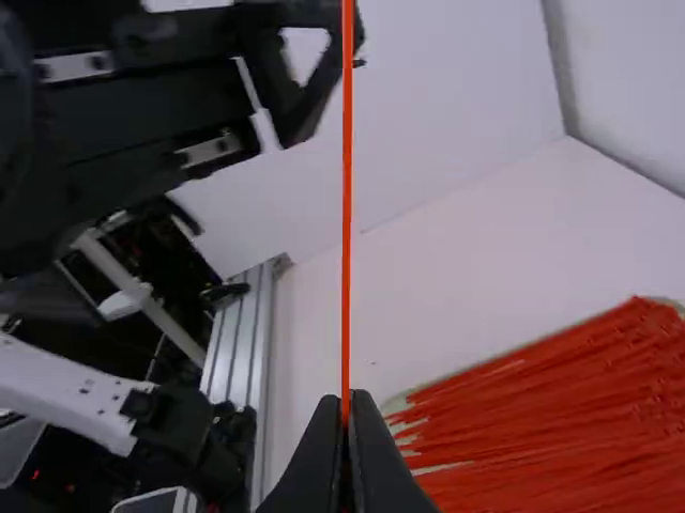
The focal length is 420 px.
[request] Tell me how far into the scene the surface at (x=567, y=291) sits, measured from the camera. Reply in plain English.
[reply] The estimated depth of the surface at (x=567, y=291) from the camera is 56 centimetres.
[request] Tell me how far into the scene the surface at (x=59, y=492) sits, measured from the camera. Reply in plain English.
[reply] The estimated depth of the surface at (x=59, y=492) from the camera is 111 centimetres.
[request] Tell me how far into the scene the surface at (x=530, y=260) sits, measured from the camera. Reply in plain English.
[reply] The estimated depth of the surface at (x=530, y=260) from the camera is 63 centimetres.
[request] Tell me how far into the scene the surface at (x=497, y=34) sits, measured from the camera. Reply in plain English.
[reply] The estimated depth of the surface at (x=497, y=34) from the camera is 72 centimetres.
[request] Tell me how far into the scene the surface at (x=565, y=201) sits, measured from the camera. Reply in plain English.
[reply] The estimated depth of the surface at (x=565, y=201) from the camera is 69 centimetres.
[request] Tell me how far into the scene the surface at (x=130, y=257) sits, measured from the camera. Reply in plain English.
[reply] The estimated depth of the surface at (x=130, y=257) from the camera is 180 centimetres.
